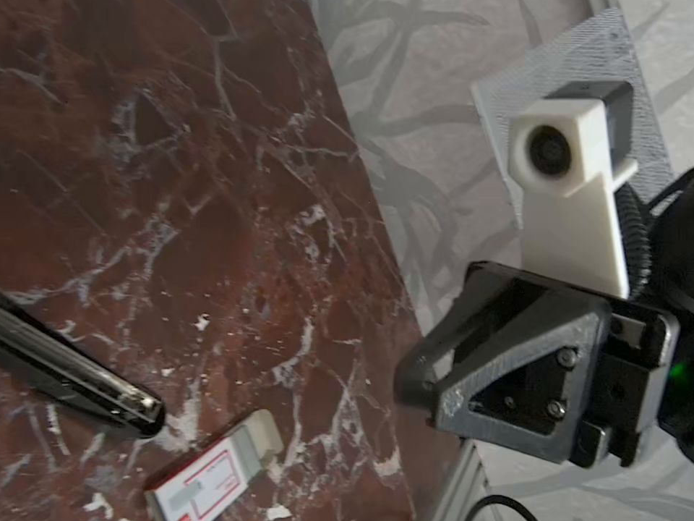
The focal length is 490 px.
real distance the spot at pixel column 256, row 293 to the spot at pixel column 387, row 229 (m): 0.35
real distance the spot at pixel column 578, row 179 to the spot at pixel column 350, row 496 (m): 0.40
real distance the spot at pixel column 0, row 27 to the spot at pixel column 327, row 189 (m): 0.35
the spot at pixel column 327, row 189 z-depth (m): 0.63
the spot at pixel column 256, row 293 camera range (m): 0.46
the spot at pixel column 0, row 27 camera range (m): 0.33
